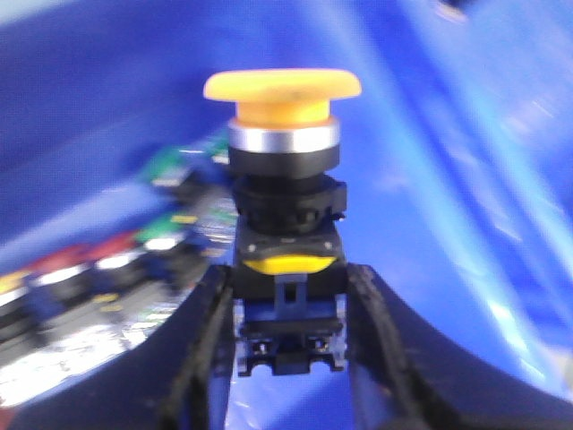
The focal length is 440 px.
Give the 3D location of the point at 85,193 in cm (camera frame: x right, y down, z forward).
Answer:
(-13.6, -0.2, 29.9)

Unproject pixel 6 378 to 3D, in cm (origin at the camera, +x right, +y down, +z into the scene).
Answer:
(-15.9, 10.3, 25.2)

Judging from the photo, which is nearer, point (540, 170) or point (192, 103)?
point (192, 103)

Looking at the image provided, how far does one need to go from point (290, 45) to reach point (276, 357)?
16.3 cm

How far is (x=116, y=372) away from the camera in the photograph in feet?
0.22

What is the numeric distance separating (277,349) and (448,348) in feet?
0.18

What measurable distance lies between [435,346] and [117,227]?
0.856 feet

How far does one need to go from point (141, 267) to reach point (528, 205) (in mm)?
222

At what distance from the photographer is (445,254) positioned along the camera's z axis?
23.4 cm

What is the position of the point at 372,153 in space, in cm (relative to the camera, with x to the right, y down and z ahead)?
(4.4, -2.2, 22.7)

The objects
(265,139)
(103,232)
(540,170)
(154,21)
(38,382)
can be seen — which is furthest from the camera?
(540,170)

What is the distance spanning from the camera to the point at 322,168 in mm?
111

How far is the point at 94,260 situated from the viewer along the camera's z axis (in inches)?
10.86

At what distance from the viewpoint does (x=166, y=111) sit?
31.3 cm

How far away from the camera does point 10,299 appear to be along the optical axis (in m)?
0.26

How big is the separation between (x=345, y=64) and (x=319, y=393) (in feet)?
0.73

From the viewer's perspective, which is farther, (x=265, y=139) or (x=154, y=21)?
(x=154, y=21)

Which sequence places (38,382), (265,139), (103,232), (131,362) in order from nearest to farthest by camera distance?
1. (131,362)
2. (265,139)
3. (38,382)
4. (103,232)

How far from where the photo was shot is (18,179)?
11.14 inches

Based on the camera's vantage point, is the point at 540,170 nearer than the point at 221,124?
No

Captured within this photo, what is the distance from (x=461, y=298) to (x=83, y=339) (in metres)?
0.21

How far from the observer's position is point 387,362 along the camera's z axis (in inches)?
2.92

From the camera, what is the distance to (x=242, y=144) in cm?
11.0
